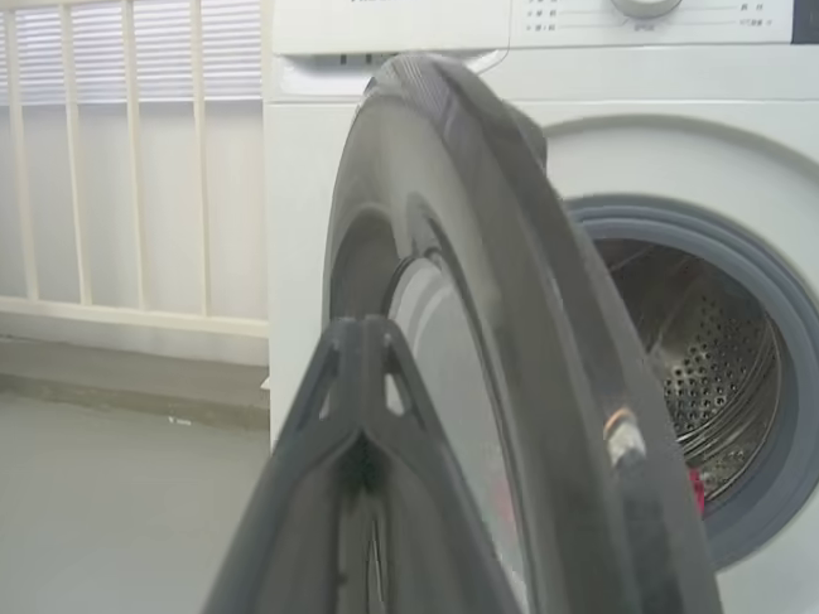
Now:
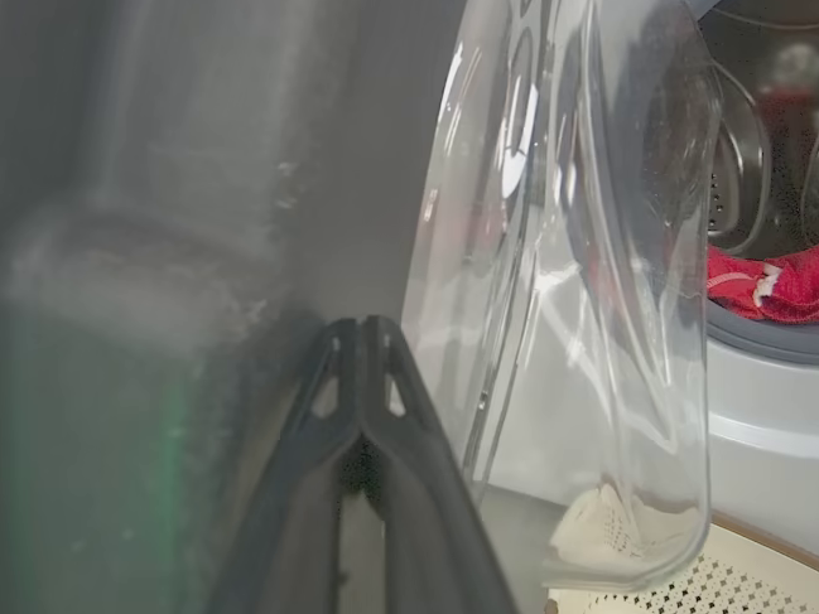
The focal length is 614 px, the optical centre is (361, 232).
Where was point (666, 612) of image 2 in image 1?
out of view
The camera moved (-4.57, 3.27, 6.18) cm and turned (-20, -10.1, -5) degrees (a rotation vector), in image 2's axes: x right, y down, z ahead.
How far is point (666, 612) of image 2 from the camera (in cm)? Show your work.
Same point in image 1: out of view, so can't triangulate
Estimated depth ≈ 56.8 cm
